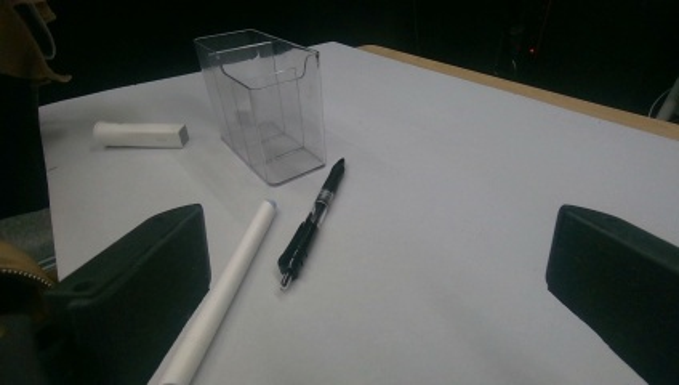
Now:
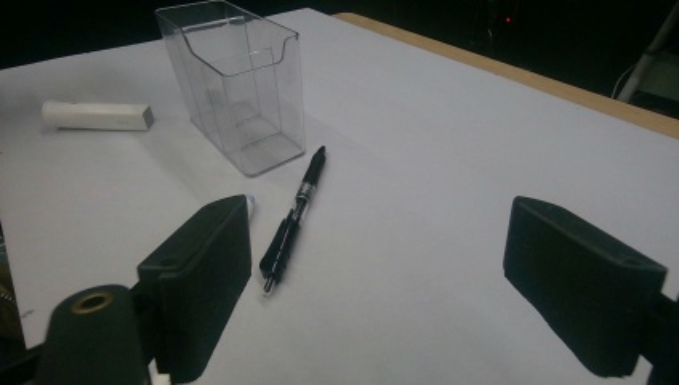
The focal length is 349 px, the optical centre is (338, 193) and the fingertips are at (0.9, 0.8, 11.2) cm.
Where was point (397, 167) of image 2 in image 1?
[417, 177]
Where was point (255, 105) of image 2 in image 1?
[280, 124]
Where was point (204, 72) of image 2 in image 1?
[234, 93]
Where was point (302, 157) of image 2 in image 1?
[323, 168]
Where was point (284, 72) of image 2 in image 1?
[306, 87]
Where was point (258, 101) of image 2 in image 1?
[283, 121]
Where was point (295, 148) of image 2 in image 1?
[316, 160]
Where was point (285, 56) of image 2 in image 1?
[307, 72]
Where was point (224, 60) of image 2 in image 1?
[253, 78]
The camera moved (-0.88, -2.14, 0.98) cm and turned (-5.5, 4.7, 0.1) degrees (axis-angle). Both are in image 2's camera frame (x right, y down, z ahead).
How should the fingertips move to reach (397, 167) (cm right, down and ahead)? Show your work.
Match in image 1: (417, 177)
Lens distortion: small
Without the rotation = (417, 177) rotated by (5.5, -4.7, -0.1) degrees = (388, 144)
Shift in y = 144 − 167 = -23 px
Pixels from centre = 144 − 193 = -49 px
Depth = (focal length × move down − pixels from centre × move ahead) / shift = (349 × (-2.14) − (-49) × 0.98) / (-23) = (-746.86 − (-48.02)) / (-23) = -698.84 / (-23) = 30.4 cm
Right of the camera = (x − centre x) × depth / focal length = (397 − 338) × 30.4 / 349 = 5.1 cm
Down from the camera = (y − centre y) × depth / focal length = (167 − 193) × 30.4 / 349 = -2.3 cm
From the fingertips = (right, down, depth) − fingertips = (5.1, -2.3, 30.4) − (0.9, 0.8, 11.2) = (4.2, -3.1, 19.2) cm
Between the fingers? no
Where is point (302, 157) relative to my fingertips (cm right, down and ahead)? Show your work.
Match in image 1: (323, 168)
Lens distortion: small
Without the rotation = (323, 168) rotated by (5.5, -4.7, -0.1) degrees = (294, 134)
Shift in y = 134 − 157 = -23 px
Pixels from centre = 134 − 193 = -59 px
Depth = (focal length × move down − pixels from centre × move ahead) / shift = (349 × (-2.14) − (-59) × 0.98) / (-23) = (-746.86 − (-57.82)) / (-23) = -689.04 / (-23) = 30.0 cm
Right of the camera = (x − centre x) × depth / focal length = (302 − 338) × 30.0 / 349 = -3.1 cm
Down from the camera = (y − centre y) × depth / focal length = (157 − 193) × 30.0 / 349 = -3.1 cm
From the fingertips = (right, down, depth) − fingertips = (-3.1, -3.1, 30.0) − (0.9, 0.8, 11.2) = (-4.0, -3.9, 18.8) cm
Between the fingers? no
